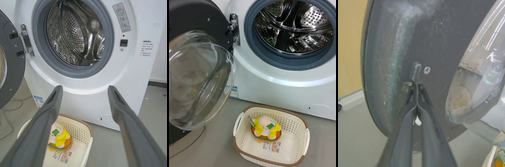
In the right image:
**Question:** Depth to the spot at (360, 119), please. Answer in a sentence.
**Answer:** The spot at (360, 119) sits 673 millimetres from the camera.

**Question:** Say which is more distant from the camera: the spot at (351, 120) or the spot at (343, 137). Answer in a sentence.
**Answer:** Comparing the spot at (351, 120) with the spot at (343, 137), the object at greater depth is the spot at (351, 120).

**Question:** From the camera, how far is the spot at (368, 137)? Answer in a sentence.
**Answer:** The distance between the lens and the spot at (368, 137) is 586 millimetres.

**Question:** What's the camera's distance to the spot at (470, 137)? Answer in a sentence.
**Answer:** In this image, the depth of the spot at (470, 137) is roughly 611 millimetres.

**Question:** Does the gap between the lens and the spot at (344, 115) exceed 1000 millimetres? Write 1 for yes and 0 for no.
**Answer:** 0

**Question:** Work out how far the spot at (347, 137) is from the camera's viewpoint. Answer in a sentence.
**Answer:** The camera is separated from the spot at (347, 137) by 578 millimetres.

**Question:** The spot at (343, 137) is how far from the spot at (368, 137)? Answer in a sentence.
**Answer:** Between the spot at (368, 137) and the spot at (343, 137), the distance is 132 millimetres.

